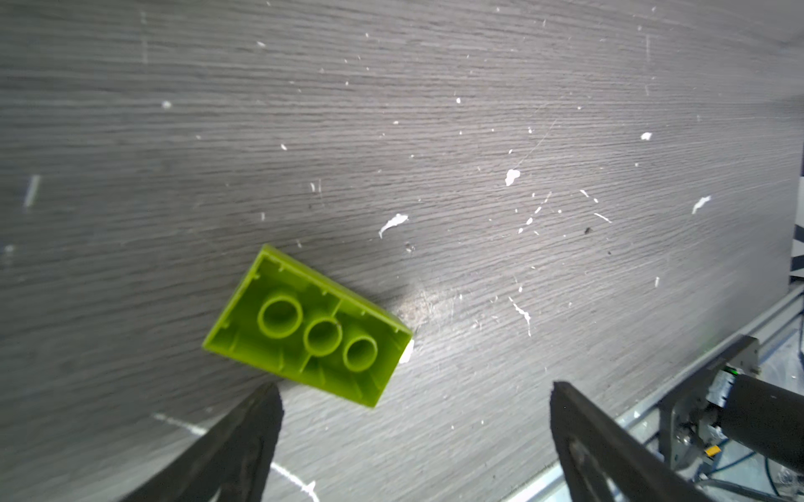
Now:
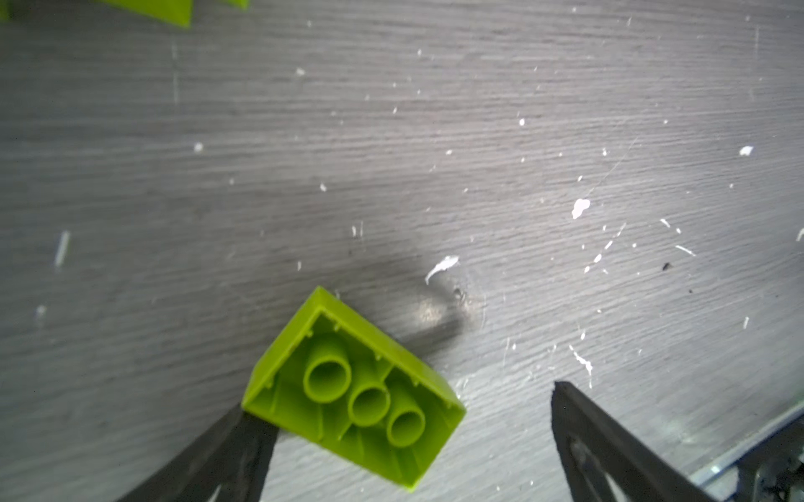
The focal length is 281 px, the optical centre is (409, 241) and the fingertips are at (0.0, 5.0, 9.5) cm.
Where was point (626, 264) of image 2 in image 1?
[553, 227]
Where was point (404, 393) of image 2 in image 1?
[355, 325]
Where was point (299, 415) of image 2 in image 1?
[260, 351]
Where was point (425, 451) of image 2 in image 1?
[381, 373]
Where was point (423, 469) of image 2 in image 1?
[381, 389]
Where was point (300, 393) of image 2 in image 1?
[257, 331]
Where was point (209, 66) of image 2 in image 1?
[177, 33]
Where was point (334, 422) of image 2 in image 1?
[297, 358]
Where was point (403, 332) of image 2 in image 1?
[361, 280]
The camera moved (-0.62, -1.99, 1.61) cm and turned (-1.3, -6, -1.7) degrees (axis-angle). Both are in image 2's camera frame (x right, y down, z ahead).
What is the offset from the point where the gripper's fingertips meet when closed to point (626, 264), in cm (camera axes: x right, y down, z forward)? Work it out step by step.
In image 1: (553, 227)
Lens distortion: small
Corrected for the turn = (553, 227) rotated by (1.3, 6, 1.7) degrees = (593, 225)
Parallax in y = 225 - 264 = -39 px
Pixels from centre = 225 - 241 = -16 px
Depth = (focal length * move down - pixels from centre * move ahead) / parallax = (281 * (-1.99) - (-16) * 1.61) / (-39) = (-559.19 - (-25.76)) / (-39) = -533.43 / (-39) = 13.7 cm
Right of the camera = (x - centre x) * depth / focal length = (626 - 409) * 13.7 / 281 = 10.6 cm
Down from the camera = (y - centre y) * depth / focal length = (264 - 241) * 13.7 / 281 = 1.1 cm
From the fingertips = (right, down, depth) - fingertips = (10.6, 1.1, 13.7) - (0.0, 5.0, 9.5) = (10.6, -3.9, 4.2) cm
Between the fingers? no
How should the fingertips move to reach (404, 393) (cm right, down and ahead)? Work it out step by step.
In image 1: (355, 325)
Lens distortion: small
Corrected for the turn = (355, 325) rotated by (1.3, 6, 1.7) degrees = (383, 316)
Parallax in y = 316 - 393 = -77 px
Pixels from centre = 316 - 241 = 75 px
Depth = (focal length * move down - pixels from centre * move ahead) / parallax = (281 * (-1.99) - 75 * 1.61) / (-77) = (-559.19 - 120.75) / (-77) = -679.94 / (-77) = 8.8 cm
Right of the camera ~ -0.2 cm
Down from the camera ~ 4.5 cm
From the fingertips = (right, down, depth) - fingertips = (-0.2, 4.5, 8.8) - (0.0, 5.0, 9.5) = (-0.2, -0.5, -0.7) cm
Between the fingers? yes
